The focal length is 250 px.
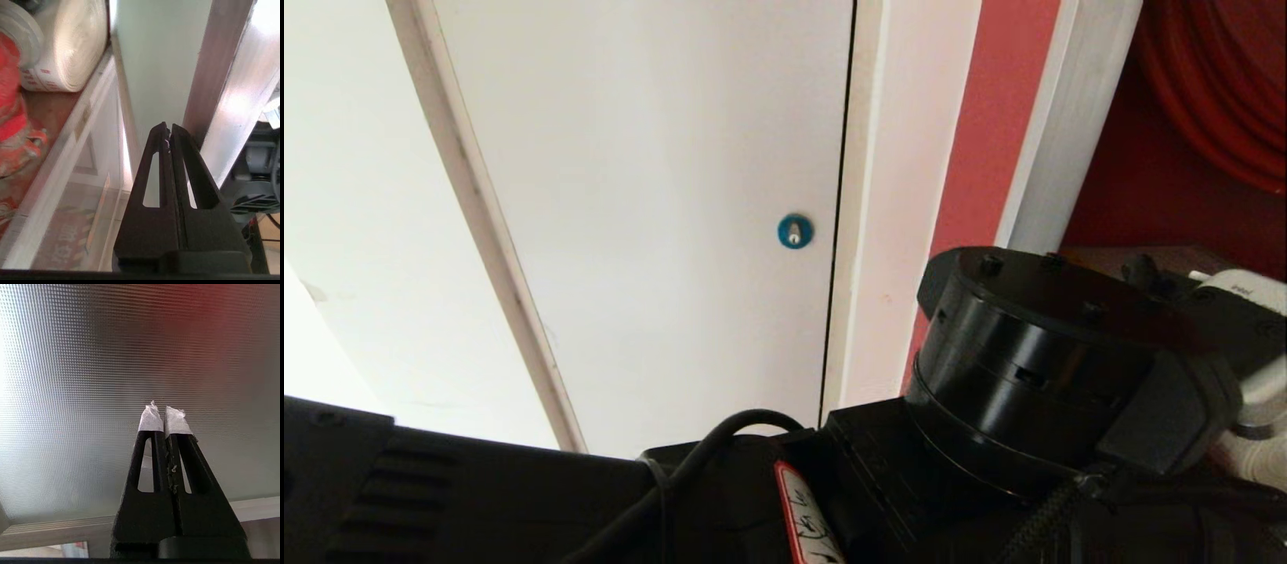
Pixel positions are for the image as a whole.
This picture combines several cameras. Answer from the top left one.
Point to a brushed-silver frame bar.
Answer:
(231, 90)

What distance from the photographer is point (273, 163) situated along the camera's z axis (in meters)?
0.310

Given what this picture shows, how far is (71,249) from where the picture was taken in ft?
1.712

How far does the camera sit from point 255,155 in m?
0.315

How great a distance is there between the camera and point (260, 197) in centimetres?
35.3

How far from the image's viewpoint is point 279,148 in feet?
0.987

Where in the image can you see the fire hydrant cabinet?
(44,116)

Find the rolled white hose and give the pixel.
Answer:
[72,43]

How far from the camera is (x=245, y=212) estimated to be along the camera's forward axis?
37.8 cm
